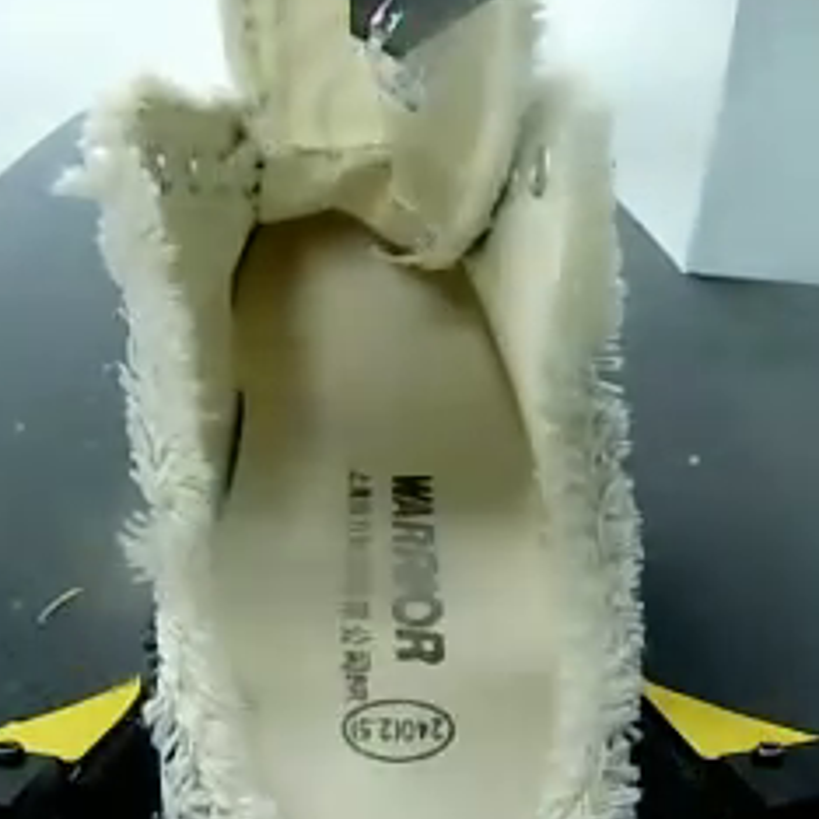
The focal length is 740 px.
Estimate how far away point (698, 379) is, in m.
0.240
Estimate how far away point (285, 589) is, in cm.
12.9
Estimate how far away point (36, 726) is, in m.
0.088
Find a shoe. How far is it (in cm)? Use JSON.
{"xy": [358, 253], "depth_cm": 18.0}
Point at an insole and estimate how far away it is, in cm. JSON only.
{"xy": [379, 561], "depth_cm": 13.5}
